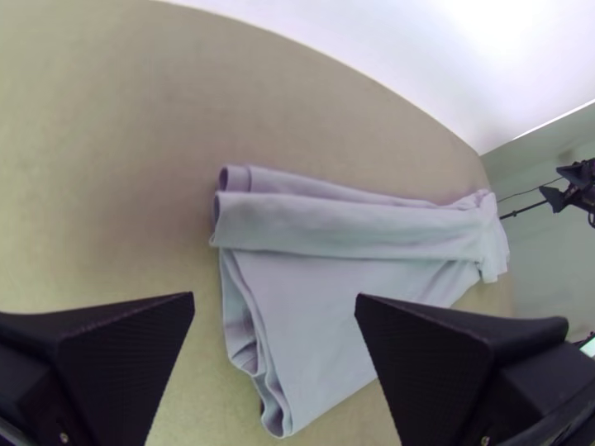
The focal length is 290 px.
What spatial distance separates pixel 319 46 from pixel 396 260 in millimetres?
280

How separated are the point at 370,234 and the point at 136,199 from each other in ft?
0.590

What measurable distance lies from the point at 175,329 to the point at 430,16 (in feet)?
1.547

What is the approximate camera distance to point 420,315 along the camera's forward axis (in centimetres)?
6.8

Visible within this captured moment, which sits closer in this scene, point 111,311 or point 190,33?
point 111,311

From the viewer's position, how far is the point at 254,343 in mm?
160

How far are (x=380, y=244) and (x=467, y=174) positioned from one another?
49.5cm

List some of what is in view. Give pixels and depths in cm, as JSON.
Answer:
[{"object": "cloth", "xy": [310, 280], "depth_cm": 19.7}]

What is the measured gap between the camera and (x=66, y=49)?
0.123 metres

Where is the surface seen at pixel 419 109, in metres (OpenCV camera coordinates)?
(0.239, -0.219, 0.487)

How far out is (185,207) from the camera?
16.1cm

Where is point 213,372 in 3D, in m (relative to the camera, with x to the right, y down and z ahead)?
(-0.047, 0.086, 0.143)

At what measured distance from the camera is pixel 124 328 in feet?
0.183

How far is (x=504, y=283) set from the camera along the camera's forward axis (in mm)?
643

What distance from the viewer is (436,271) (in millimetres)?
326

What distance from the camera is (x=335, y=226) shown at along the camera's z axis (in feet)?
0.687

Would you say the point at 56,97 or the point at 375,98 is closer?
the point at 56,97

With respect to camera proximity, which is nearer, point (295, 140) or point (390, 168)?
point (295, 140)
